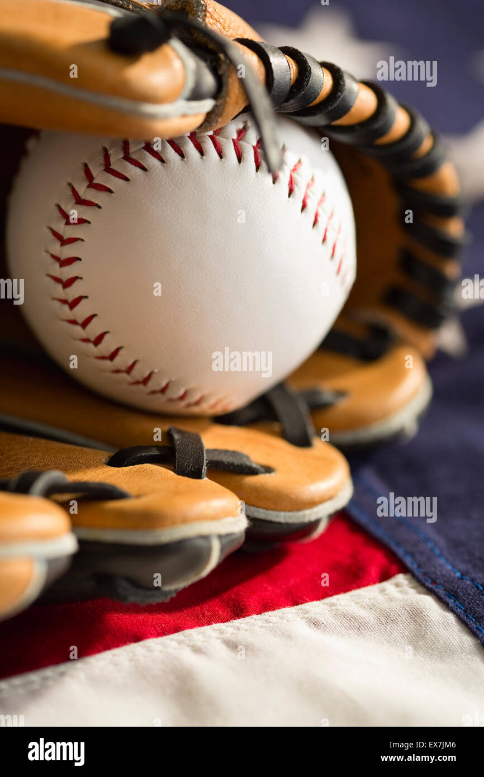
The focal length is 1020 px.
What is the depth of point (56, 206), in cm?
21.7
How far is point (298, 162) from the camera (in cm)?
22.5
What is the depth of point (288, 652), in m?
0.21
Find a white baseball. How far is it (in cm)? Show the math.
Position in the image: (181, 262)
Opposite edges: (9, 259), (354, 262)
Apparent size = sqrt((354 - 9)^2 + (262 - 259)^2) = 345 px
Actual size: about 7.4 cm
Depth = focal length * actual size / apparent size = 1020 * 7.4 / 345 = 21.9 cm
